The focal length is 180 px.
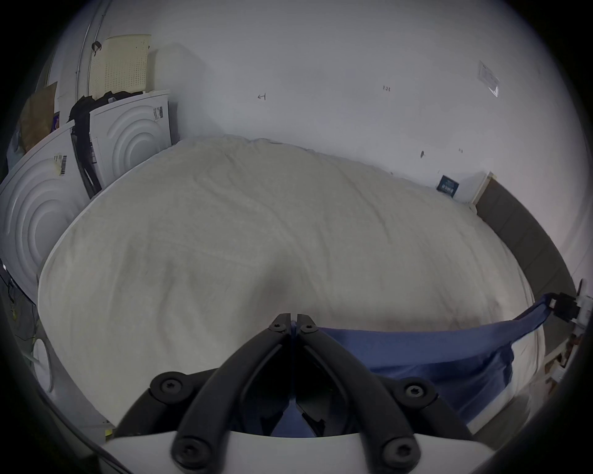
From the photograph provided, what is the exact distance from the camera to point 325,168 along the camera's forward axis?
66.4 centimetres

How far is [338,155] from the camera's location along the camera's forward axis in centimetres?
92.0

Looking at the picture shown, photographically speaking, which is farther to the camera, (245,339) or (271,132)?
(271,132)

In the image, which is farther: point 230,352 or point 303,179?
point 303,179

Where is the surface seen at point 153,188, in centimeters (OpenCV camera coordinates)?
(-42.6, -14.8, 39.8)

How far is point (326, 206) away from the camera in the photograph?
45.1 centimetres

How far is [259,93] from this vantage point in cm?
73.4

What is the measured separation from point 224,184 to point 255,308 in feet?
1.167

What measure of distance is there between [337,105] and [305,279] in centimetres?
90.1

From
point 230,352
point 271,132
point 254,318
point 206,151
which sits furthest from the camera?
point 271,132

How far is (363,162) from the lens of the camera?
91.7 centimetres

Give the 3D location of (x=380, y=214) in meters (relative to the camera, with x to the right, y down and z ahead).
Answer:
(0.246, -0.071, 0.477)

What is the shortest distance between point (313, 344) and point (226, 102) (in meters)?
1.174

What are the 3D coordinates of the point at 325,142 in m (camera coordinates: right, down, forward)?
(0.159, -0.536, 0.882)

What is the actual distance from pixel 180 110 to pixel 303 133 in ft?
2.833

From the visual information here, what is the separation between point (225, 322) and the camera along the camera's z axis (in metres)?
0.214

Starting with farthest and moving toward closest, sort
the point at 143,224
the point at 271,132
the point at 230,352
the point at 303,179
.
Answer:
the point at 271,132 → the point at 303,179 → the point at 143,224 → the point at 230,352

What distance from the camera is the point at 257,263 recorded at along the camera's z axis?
0.292 m

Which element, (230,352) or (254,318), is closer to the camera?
(230,352)

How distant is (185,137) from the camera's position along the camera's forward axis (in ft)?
3.068

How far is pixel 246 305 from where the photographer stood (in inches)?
9.36

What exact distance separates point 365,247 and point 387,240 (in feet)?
0.257

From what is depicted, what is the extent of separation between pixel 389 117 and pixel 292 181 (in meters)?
0.723
